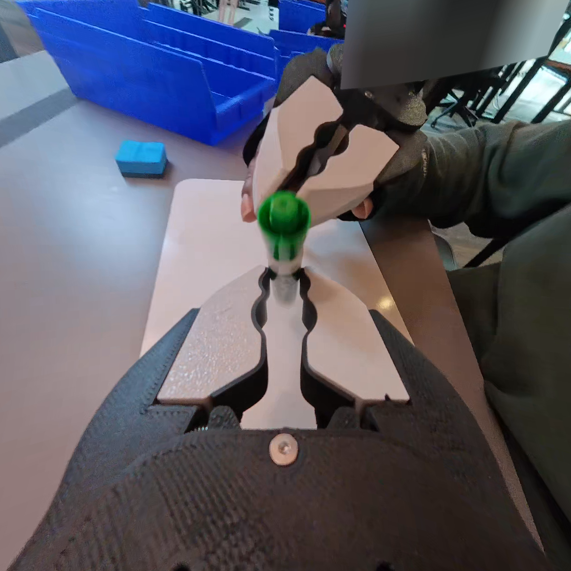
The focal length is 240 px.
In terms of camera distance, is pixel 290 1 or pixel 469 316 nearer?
pixel 469 316

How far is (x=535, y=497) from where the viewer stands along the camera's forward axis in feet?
0.535

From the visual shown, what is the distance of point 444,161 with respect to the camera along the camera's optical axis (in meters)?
0.291

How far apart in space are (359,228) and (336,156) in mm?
204

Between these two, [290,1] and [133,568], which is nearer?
[133,568]

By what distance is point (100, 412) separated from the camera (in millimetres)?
60

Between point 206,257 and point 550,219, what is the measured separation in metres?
0.341

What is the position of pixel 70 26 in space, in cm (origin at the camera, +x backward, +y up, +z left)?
(-31.0, 33.5, 27.8)

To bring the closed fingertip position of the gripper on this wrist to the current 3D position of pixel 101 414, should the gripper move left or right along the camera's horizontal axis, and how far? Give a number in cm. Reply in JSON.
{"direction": "left", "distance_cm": 4.5}

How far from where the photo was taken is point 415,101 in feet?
0.504

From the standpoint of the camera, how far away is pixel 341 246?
0.930 ft

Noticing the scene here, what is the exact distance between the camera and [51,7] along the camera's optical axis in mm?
341

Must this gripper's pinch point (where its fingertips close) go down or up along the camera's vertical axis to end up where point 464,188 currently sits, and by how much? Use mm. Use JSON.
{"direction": "up", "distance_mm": 117}

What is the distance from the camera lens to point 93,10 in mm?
384

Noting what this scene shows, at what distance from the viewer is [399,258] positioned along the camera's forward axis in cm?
28.6

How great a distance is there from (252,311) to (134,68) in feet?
1.382

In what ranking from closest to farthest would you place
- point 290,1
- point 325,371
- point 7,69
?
1. point 325,371
2. point 7,69
3. point 290,1

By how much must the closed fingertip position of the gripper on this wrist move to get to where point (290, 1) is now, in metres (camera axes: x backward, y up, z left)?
(-0.884, 1.213, -0.020)

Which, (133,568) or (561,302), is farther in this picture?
(561,302)

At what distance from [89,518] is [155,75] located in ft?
1.455

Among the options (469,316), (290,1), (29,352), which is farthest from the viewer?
(290,1)

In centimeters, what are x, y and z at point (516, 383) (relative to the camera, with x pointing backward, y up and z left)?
(-18.7, -7.6, -18.0)

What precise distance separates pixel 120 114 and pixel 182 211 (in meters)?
0.267

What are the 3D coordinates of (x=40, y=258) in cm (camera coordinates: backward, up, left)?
(-21.7, 2.5, 22.2)

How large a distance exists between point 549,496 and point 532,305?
135mm

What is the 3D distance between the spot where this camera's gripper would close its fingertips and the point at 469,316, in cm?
22.5

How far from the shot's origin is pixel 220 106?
1.112ft
